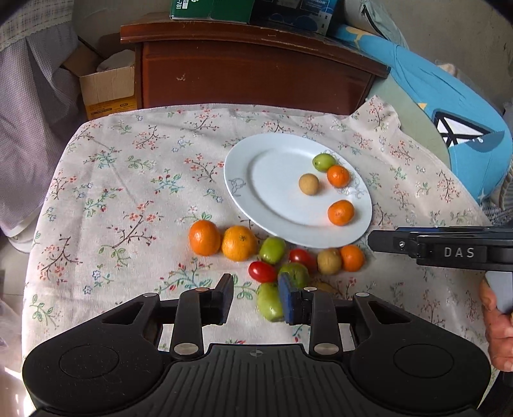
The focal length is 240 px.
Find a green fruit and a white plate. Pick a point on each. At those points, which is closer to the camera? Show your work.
Green fruit: at (271, 252), depth ~ 22.2 cm
White plate: at (264, 167), depth ~ 31.8 cm
Compare the depths: 22.2 < 31.8
Closer to the camera: green fruit
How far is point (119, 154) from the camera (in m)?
0.286
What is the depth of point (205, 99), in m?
0.364
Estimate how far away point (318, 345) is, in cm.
6.3
